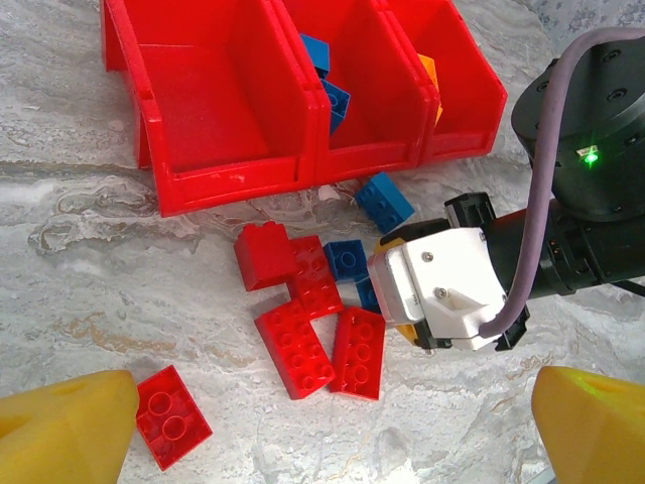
Tap the red lego at x=359, y=342 on its side nearest the red plastic brick at x=171, y=424. Does it scoot left or right as the camera sees it?
1: left
2: right
2
Viewing this image upside down (turned, not mirrored), which side of the red plastic brick at x=171, y=424 is the red lego at x=359, y=342 on, left or right?
1: left
2: right
1
